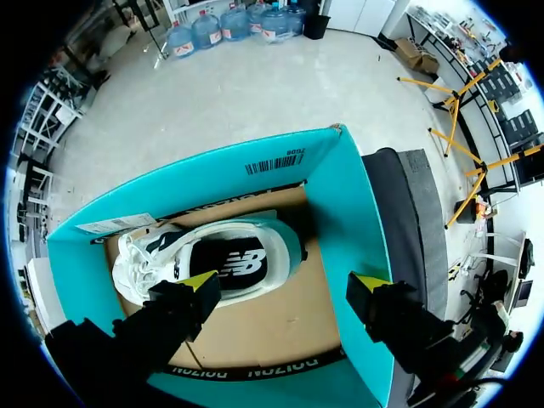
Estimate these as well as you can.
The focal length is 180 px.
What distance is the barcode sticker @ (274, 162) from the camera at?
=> 4.9 inches
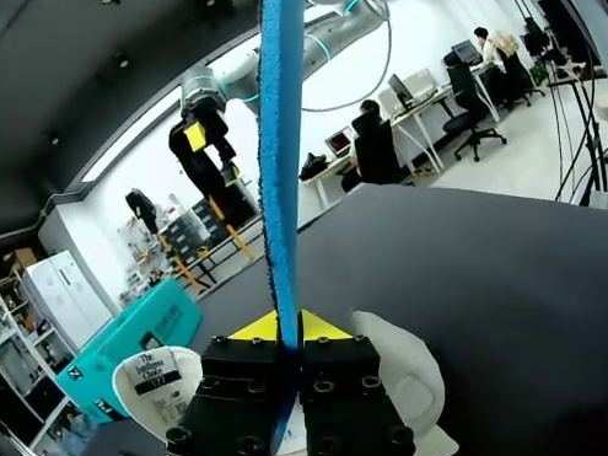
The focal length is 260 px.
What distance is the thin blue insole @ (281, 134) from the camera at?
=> 2.3 inches
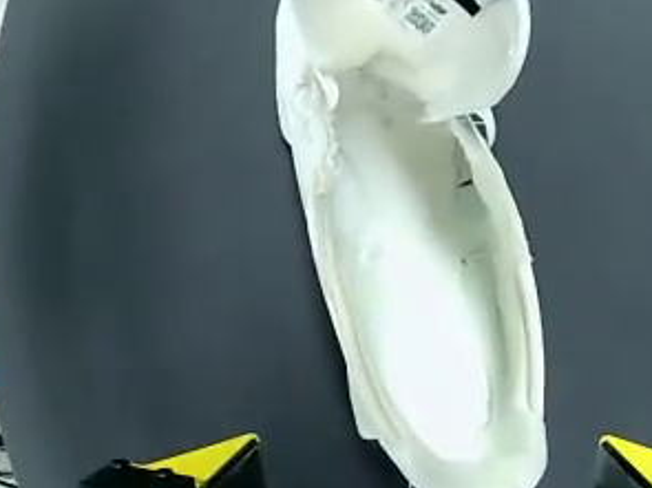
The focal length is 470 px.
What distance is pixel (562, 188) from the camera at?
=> 9.4 inches
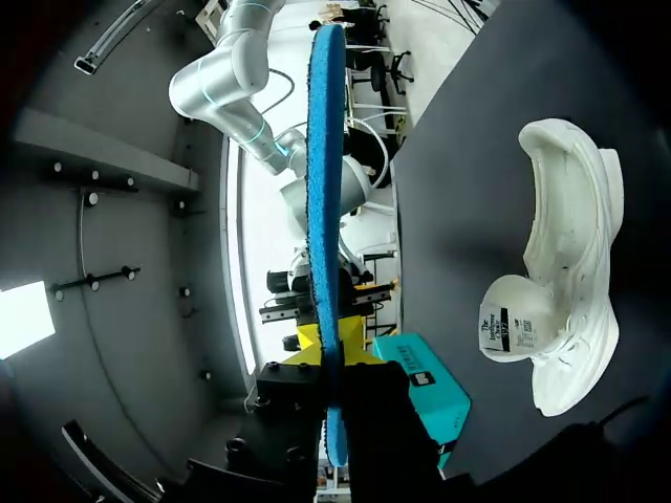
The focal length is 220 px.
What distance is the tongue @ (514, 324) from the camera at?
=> 4.7 inches
